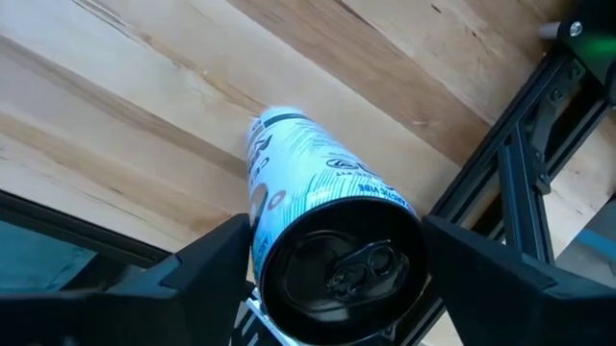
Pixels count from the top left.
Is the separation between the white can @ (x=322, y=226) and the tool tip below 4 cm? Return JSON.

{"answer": true}

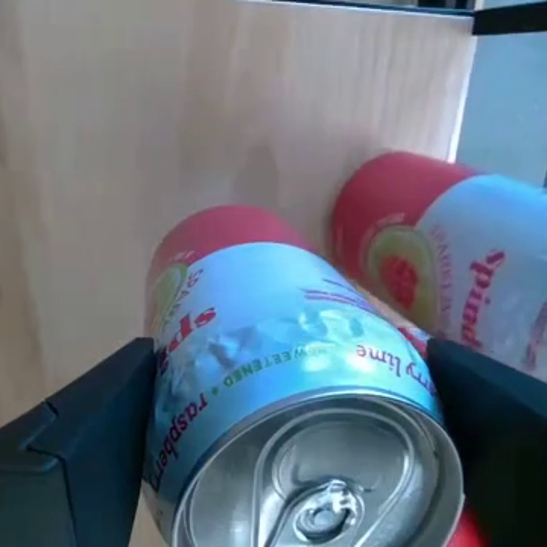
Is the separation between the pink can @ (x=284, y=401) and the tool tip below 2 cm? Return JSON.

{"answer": false}

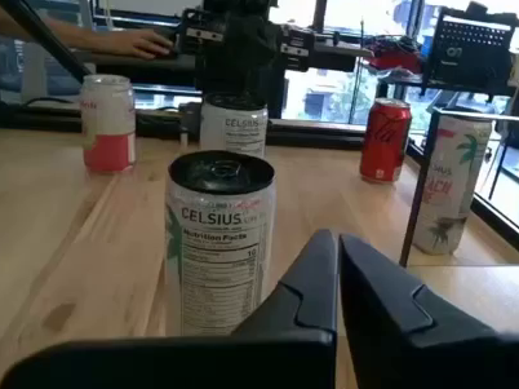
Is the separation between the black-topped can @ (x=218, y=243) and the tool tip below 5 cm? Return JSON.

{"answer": false}

